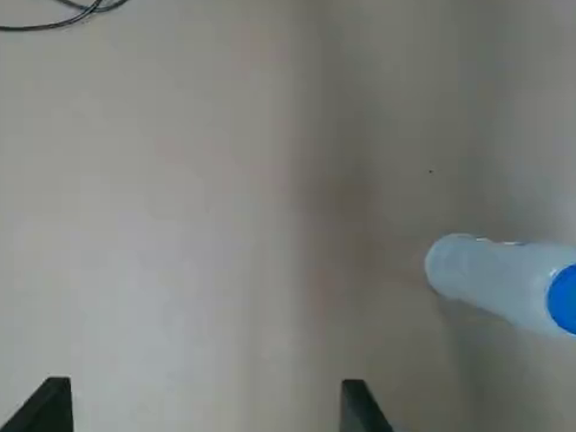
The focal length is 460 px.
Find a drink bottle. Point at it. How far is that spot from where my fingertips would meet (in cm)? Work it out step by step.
Where the fingertips would meet: pixel (209, 386), depth ≈ 15.6 cm
Drink bottle: pixel (515, 283), depth ≈ 43.0 cm
Ahead = object depth − fingertip depth = 43.0 − 15.6 = 27.4 cm
Right of the fingertips ≈ 27.5 cm
Down from the fingertips ≈ -0.7 cm
Total distance = √(ahead² + right² + down²) = √(27.4² + 27.5² + (-0.7)²) = 38.8 cm
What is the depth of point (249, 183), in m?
0.611
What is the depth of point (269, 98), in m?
0.605
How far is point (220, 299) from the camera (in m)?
0.620
